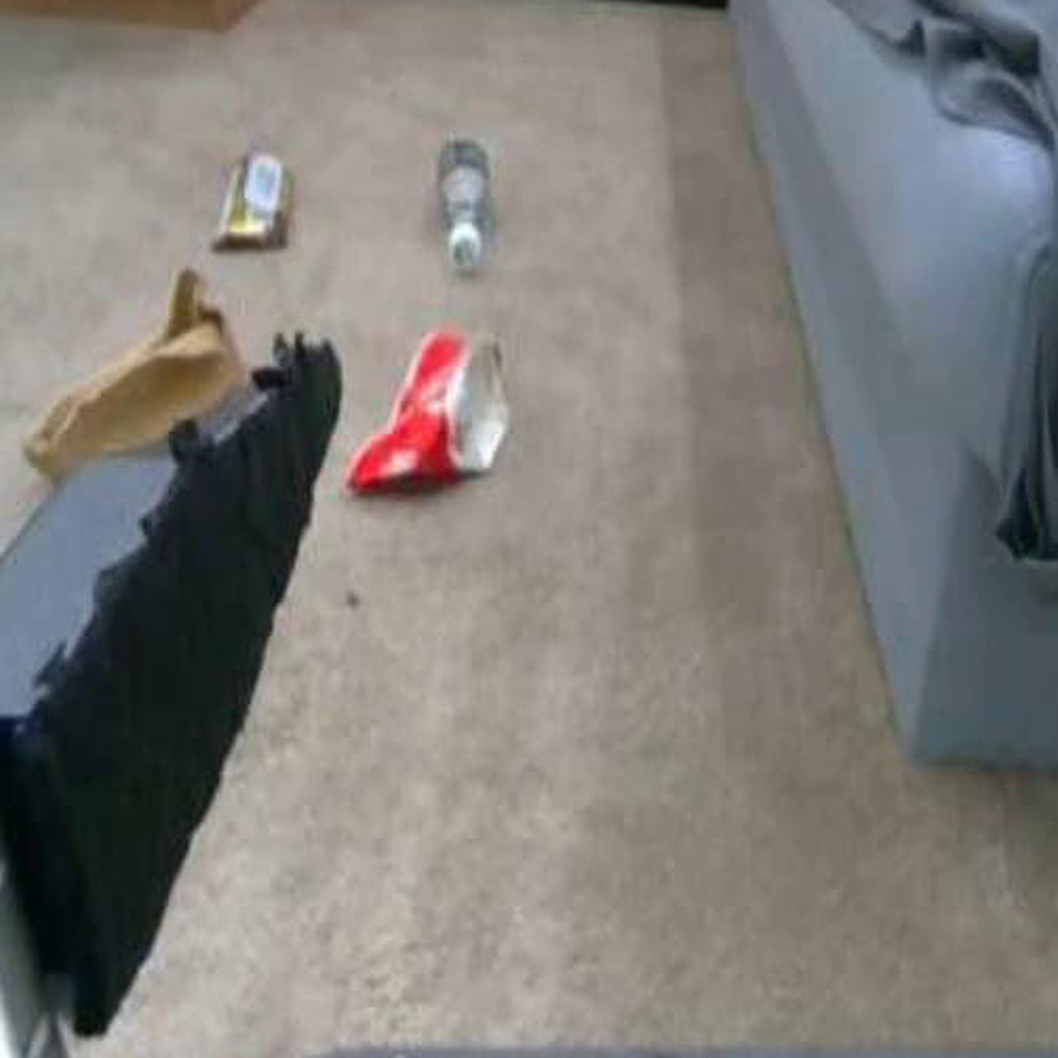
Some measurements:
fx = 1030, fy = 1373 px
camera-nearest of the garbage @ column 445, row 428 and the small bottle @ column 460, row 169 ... garbage
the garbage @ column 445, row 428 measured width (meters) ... 0.09
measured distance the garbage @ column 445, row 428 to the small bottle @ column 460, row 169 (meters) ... 0.39
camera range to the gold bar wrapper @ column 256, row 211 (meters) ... 1.08
